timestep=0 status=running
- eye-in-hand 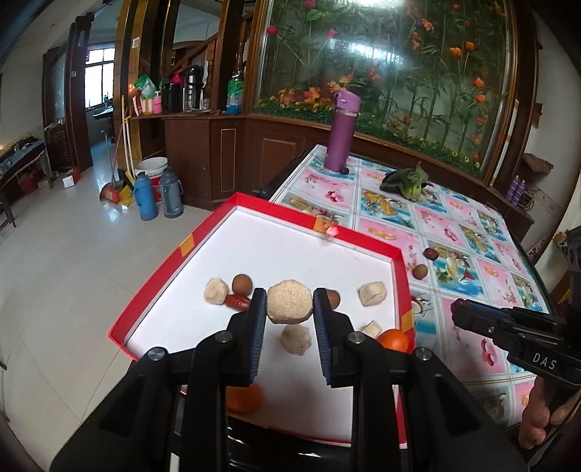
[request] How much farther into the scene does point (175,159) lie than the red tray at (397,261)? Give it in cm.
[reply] 116.2 centimetres
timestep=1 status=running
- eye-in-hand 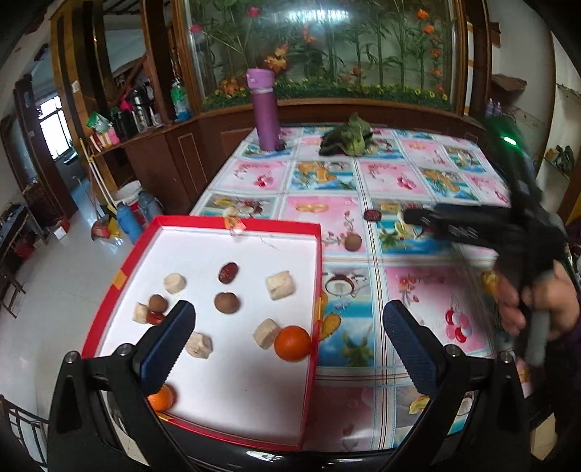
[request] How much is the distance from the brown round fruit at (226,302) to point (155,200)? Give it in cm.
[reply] 155.5 centimetres
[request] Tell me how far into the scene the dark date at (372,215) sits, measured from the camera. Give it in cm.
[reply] 31.9 centimetres
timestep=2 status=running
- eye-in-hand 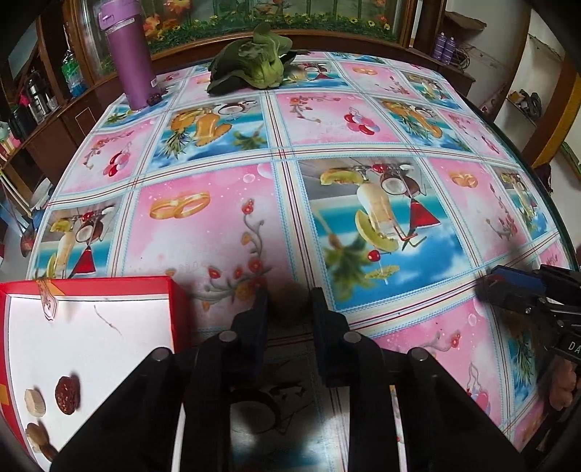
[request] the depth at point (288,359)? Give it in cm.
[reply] 11.0 centimetres
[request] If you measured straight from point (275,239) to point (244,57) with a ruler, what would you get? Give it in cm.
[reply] 23.9 centimetres
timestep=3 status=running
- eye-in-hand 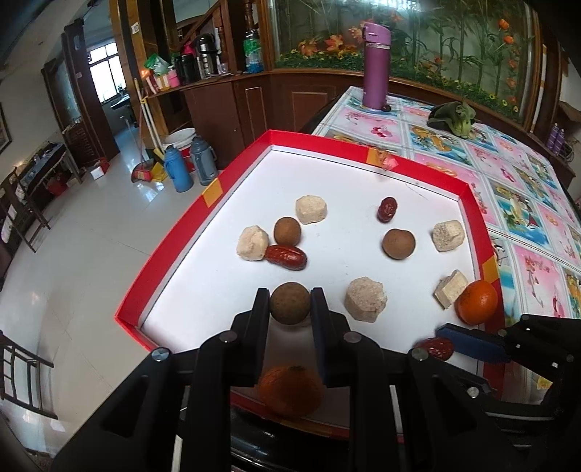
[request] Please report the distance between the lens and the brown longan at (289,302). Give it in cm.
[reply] 10.8 centimetres
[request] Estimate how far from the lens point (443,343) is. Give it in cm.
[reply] 10.4 centimetres
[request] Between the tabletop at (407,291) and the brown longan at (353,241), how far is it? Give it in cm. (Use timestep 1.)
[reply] 9.5 centimetres
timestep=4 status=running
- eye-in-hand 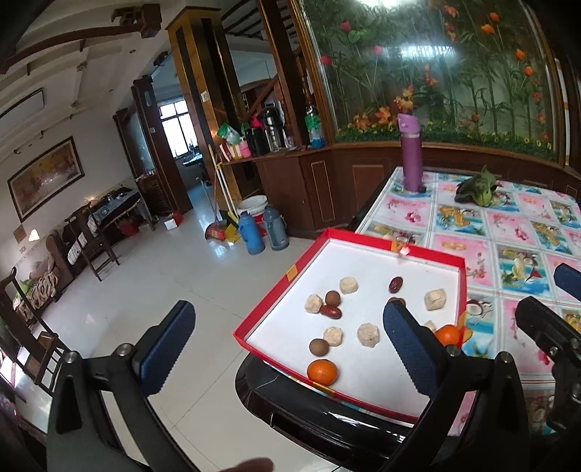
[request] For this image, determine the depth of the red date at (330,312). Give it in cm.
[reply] 27.7 centimetres
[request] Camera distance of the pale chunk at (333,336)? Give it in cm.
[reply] 24.4 centimetres
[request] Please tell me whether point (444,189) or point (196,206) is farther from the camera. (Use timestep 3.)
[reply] point (444,189)
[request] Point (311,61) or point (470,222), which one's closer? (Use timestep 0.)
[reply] point (470,222)
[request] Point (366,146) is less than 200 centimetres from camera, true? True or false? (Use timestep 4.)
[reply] true
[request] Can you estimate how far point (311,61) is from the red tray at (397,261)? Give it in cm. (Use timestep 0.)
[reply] 137.7 centimetres
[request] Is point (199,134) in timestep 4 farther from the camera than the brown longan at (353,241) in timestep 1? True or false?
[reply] true
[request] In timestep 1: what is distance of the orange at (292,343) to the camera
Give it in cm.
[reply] 17.8 centimetres
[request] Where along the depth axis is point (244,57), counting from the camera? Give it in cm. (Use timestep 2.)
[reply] 20.7 centimetres
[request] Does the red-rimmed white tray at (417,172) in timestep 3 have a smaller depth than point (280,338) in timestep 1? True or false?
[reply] false
